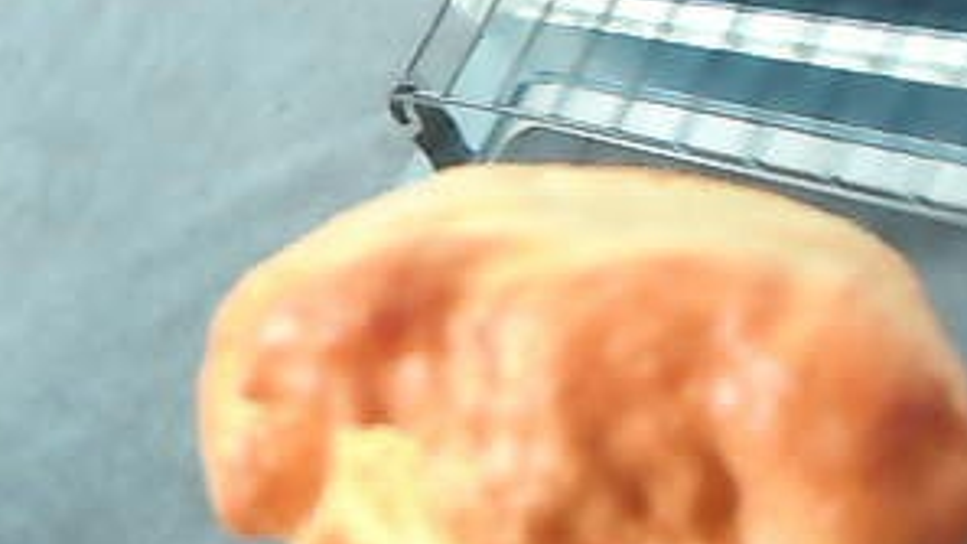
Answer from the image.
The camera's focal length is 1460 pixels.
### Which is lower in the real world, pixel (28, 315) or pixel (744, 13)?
The one that's lower is pixel (28, 315).

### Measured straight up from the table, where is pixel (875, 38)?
Measured up from the table, pixel (875, 38) is at 1.5 inches.

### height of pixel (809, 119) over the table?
Pixel (809, 119) is 0.8 inches above the table.

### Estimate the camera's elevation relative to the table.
The lens's height over the table is 13.1 inches.

